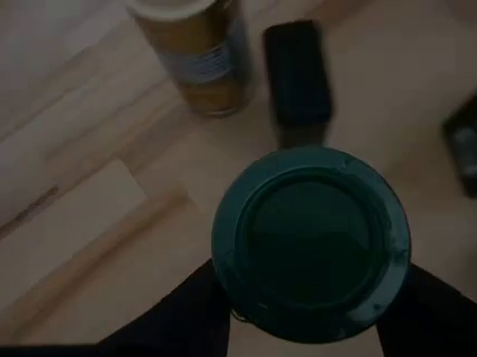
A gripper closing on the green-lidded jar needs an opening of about 43 mm.
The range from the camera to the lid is 80 mm.
